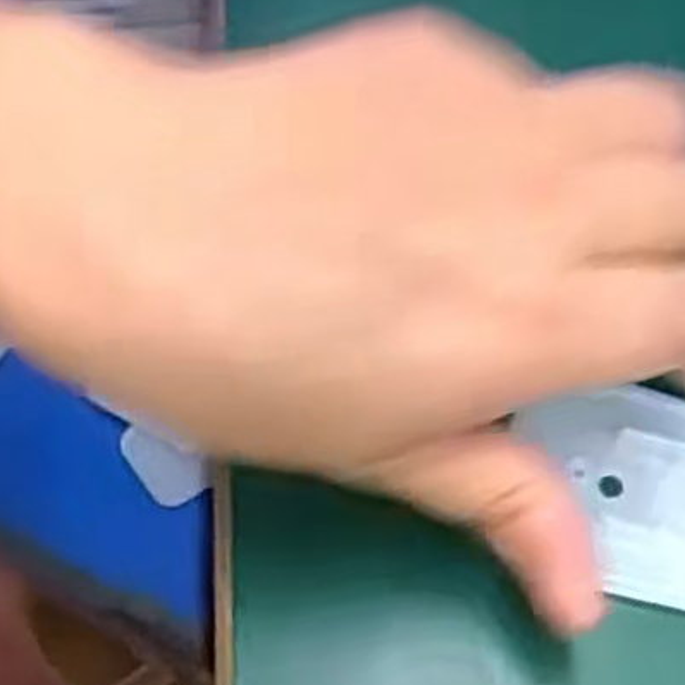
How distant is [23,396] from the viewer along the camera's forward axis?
0.59 metres

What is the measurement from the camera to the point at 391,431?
21.8 cm

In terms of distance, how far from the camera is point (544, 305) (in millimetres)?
213

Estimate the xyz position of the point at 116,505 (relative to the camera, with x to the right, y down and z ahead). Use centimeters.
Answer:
(-9.8, 7.1, 58.2)

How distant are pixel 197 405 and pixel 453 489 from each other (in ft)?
0.15

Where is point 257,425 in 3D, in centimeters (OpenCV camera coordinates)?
(-1.4, 1.4, 22.0)

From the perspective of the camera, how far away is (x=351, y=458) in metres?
0.22

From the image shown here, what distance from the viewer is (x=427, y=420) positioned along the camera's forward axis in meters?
0.22

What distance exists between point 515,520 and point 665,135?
74 millimetres

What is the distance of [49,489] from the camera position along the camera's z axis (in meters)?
0.59

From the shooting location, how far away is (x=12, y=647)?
82.8 centimetres

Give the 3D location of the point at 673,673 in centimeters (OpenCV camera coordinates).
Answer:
(6.4, 6.4, 25.3)

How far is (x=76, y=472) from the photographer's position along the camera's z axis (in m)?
0.59

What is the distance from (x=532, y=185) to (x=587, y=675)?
0.316 ft

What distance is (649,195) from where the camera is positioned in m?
0.23

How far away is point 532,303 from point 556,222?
0.047ft
